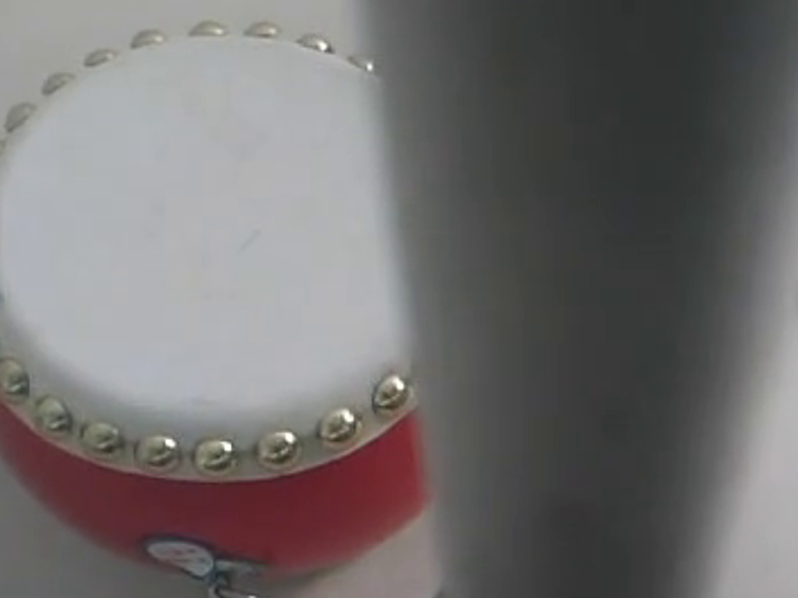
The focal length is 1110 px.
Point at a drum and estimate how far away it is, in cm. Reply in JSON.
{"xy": [180, 302], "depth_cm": 25.3}
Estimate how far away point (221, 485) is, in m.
0.25
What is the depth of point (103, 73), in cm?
27.9
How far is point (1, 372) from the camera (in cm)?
24.7
